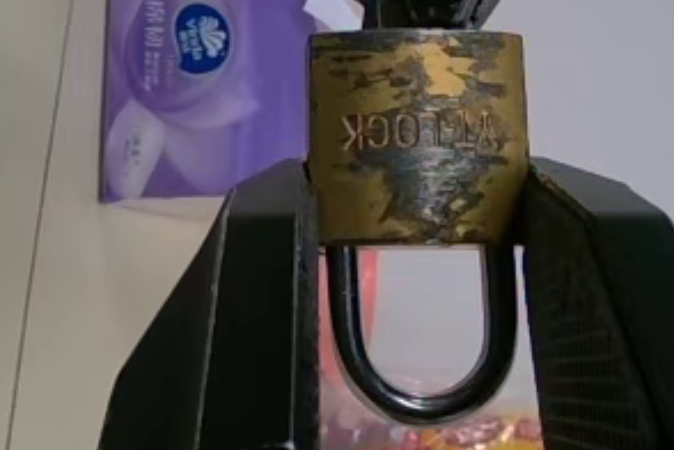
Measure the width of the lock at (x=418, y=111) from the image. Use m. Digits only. 0.024
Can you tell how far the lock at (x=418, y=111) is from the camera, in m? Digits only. 0.099
